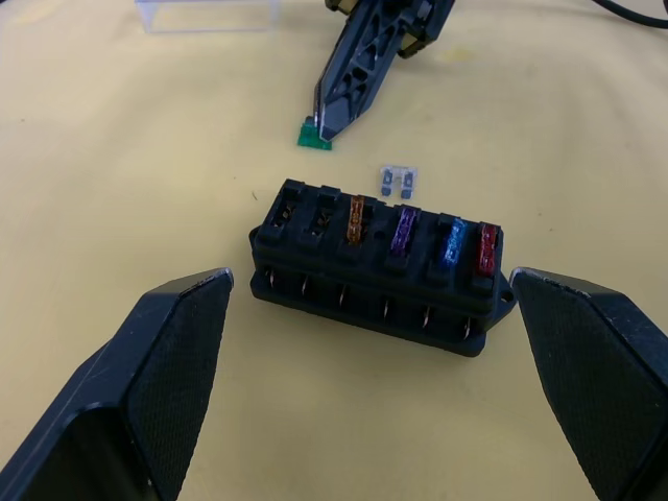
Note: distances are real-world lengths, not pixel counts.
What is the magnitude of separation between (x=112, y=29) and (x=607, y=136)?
0.318 meters

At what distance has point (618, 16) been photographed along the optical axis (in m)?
0.286

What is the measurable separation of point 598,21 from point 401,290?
0.280 m

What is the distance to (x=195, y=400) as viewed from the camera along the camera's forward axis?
76mm

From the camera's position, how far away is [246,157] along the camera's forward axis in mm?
210

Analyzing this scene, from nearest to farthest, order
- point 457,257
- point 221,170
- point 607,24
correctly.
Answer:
1. point 457,257
2. point 221,170
3. point 607,24

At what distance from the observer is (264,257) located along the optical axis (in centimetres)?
14.9

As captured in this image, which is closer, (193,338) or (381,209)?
(193,338)

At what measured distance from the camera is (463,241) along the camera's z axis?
14.8 cm

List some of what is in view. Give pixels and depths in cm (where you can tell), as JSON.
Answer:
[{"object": "clear cover", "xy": [208, 16]}, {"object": "pale grey fuse", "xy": [400, 182], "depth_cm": 19.8}]

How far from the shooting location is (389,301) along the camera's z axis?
150 millimetres

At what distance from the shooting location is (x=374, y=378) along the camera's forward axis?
0.148 meters

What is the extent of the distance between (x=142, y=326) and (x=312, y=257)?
82 millimetres

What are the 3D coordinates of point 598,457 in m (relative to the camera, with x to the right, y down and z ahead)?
(0.045, 0.035, 0.069)

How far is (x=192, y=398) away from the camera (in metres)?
0.075

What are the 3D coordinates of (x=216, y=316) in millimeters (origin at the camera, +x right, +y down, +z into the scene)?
(-26, 14, 91)

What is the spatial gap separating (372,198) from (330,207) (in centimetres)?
1.6

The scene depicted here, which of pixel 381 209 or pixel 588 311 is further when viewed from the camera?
pixel 381 209
